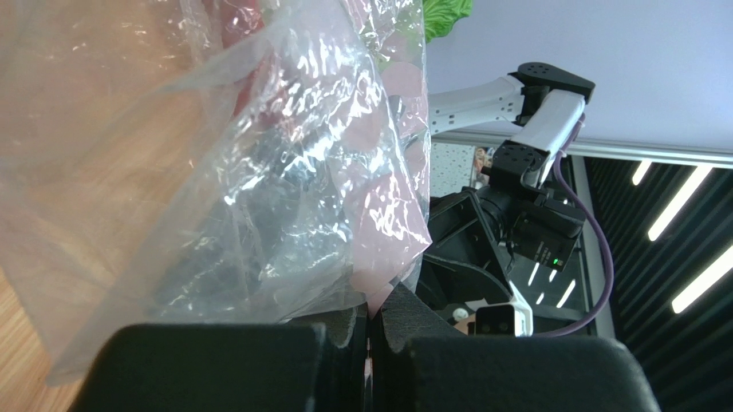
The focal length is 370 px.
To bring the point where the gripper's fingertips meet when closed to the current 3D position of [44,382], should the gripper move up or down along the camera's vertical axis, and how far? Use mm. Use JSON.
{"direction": "down", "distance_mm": 95}

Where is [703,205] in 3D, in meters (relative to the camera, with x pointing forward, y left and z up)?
(2.657, -2.398, 0.029)

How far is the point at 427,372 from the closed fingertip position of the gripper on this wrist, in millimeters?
117

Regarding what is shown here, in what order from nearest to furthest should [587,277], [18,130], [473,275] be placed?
[18,130] < [473,275] < [587,277]

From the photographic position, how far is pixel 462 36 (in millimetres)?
769

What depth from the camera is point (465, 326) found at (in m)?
0.349

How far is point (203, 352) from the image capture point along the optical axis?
1.25 inches

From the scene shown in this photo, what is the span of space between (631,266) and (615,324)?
612 millimetres

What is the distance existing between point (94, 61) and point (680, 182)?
3772mm

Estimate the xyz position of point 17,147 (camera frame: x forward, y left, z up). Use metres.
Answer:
(0.224, 0.216, 0.038)

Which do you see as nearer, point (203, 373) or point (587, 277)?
point (203, 373)

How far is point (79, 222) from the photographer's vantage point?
0.809ft

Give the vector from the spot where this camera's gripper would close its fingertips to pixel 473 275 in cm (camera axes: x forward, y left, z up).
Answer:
(16.2, -8.6, -3.6)

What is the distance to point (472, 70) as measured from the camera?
2.674 feet

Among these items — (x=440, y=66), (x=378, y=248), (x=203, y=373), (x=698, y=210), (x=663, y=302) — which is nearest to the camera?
(x=203, y=373)

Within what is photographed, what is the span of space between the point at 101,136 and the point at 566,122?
0.523m

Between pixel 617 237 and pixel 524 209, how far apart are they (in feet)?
13.686

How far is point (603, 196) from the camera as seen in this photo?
417.1 cm

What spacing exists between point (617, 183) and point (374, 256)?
182.71 inches

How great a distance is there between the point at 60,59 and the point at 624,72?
0.885 m

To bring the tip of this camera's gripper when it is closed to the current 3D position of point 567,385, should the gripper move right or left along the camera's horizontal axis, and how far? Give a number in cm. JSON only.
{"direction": "right", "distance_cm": 1.7}

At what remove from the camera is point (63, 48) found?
0.240 m

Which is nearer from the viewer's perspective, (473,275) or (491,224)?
(473,275)

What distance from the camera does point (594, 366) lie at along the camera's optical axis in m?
0.031

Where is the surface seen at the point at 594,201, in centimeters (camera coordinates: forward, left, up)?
(436.5, -263.7, 10.1)

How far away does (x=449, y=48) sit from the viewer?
2.598ft

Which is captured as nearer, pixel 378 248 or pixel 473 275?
pixel 378 248
